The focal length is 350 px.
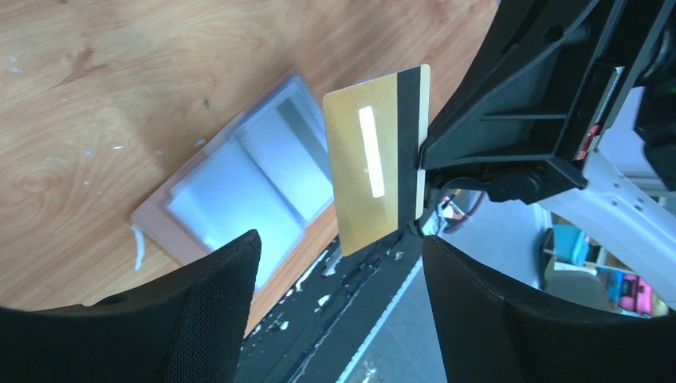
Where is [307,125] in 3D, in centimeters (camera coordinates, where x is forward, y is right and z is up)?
(25.9, -2.8, 5.2)

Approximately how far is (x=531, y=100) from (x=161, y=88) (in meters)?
0.21

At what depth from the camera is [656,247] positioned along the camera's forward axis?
31.9cm

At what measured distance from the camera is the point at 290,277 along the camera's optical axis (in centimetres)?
28.8

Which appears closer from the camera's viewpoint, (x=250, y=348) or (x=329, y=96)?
(x=329, y=96)

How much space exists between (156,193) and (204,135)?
4.8 cm

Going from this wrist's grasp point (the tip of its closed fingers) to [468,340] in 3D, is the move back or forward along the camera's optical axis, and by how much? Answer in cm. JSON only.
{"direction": "back", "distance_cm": 5.4}

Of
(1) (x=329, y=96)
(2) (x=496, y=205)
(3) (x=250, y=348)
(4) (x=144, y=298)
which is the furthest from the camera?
(2) (x=496, y=205)

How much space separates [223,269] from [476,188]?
1.081 feet

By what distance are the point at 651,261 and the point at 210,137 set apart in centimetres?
41.0

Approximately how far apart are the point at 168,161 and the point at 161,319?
168 millimetres

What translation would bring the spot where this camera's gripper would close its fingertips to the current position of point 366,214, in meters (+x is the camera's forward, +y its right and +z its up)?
(0.015, 0.011, 0.009)

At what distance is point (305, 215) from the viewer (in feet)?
0.91

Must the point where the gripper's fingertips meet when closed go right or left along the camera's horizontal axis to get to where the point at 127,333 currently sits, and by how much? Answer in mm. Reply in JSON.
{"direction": "left", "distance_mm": 36}

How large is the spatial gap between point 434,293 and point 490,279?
0.135 feet

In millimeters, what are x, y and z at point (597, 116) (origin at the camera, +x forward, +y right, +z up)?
(172, 128, 40)

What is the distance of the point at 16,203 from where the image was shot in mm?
166

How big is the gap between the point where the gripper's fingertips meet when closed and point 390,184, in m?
0.04

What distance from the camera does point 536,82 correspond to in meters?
0.17

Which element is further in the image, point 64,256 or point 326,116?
point 64,256

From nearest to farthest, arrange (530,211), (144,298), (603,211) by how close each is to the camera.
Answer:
(144,298) → (603,211) → (530,211)

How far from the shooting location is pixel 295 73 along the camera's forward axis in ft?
0.88

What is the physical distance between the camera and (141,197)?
20.4 cm

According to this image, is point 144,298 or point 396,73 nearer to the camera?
point 144,298

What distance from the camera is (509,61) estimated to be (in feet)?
0.53

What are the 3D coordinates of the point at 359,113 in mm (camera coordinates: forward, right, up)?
(138, 6, 33)

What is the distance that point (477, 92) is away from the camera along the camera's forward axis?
0.538 feet
